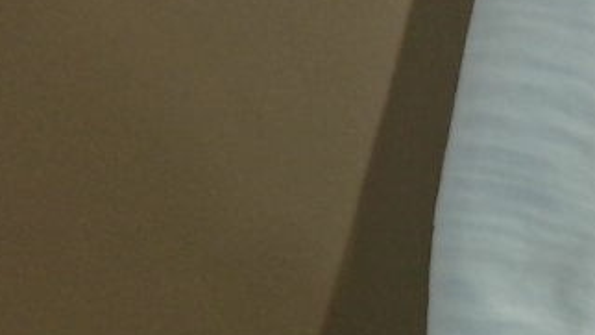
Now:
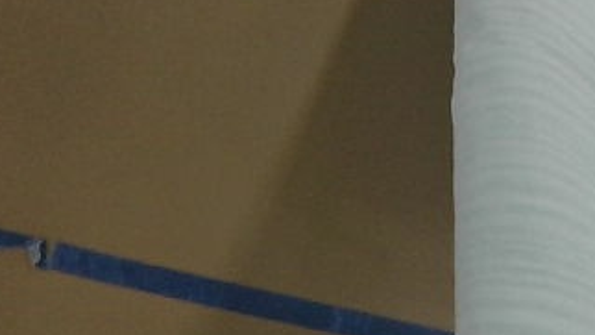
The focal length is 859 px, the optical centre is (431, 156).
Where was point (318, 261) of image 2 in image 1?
out of view
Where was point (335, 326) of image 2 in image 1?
out of view
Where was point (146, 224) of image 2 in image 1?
out of view
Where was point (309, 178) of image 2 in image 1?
out of view
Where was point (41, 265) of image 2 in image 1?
out of view
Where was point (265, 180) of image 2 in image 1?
out of view
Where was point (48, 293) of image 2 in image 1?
out of view
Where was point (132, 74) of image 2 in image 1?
out of view
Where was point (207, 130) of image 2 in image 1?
out of view
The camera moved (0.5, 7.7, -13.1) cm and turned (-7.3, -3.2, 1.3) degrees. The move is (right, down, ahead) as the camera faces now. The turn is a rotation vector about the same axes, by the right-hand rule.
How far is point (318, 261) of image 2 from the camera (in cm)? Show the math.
Same point in image 1: out of view, so can't triangulate
Depth ≈ 29.8 cm
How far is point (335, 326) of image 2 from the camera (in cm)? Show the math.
Same point in image 1: out of view, so can't triangulate
Depth ≈ 30.0 cm
